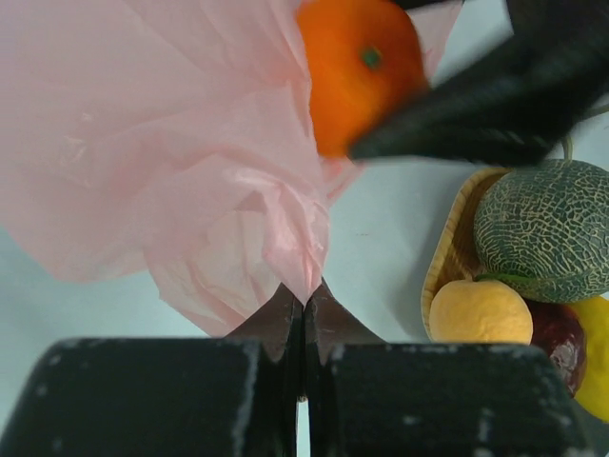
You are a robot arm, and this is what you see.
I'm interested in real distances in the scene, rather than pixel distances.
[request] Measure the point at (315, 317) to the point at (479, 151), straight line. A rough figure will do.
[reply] 105 mm
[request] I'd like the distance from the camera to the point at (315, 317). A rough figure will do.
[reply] 95 mm
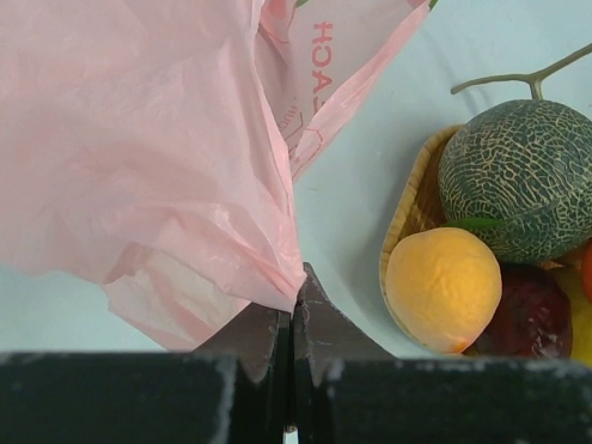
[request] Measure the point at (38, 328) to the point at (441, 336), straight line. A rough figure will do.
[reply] 255 mm
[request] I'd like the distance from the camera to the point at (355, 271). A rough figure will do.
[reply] 363 mm
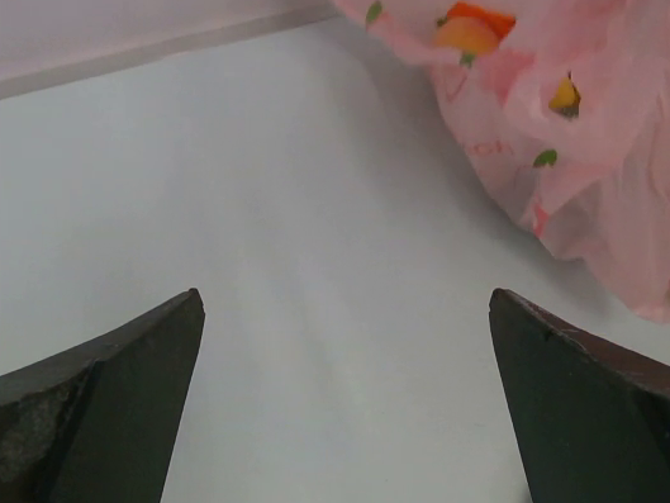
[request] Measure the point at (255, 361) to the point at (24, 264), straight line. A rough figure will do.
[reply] 210 mm
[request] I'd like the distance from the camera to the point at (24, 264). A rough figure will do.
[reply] 419 mm
